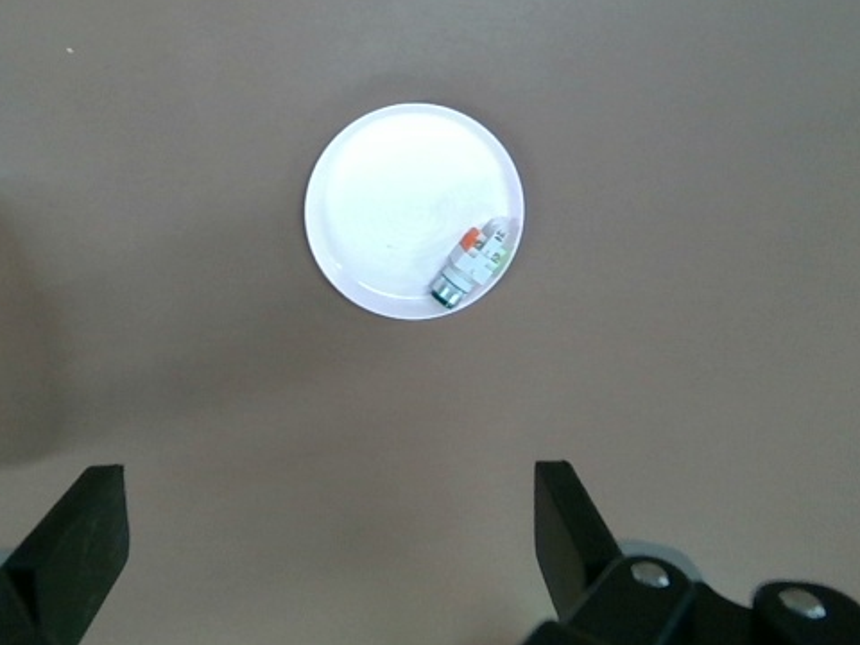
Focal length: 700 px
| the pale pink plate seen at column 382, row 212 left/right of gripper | Right |
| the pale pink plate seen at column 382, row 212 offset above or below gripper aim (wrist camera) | Up: 19 mm |
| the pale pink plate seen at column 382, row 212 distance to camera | 596 mm |
